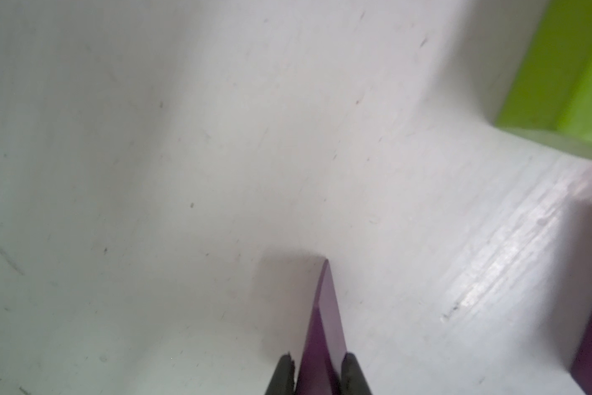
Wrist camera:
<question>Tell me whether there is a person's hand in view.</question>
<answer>No, no hand is visible.</answer>
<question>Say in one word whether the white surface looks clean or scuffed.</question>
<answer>Scuffed</answer>
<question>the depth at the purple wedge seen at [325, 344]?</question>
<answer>8.4 cm</answer>
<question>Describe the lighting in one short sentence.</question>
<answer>The light is soft, with diffuse shadows beside the objects.</answer>
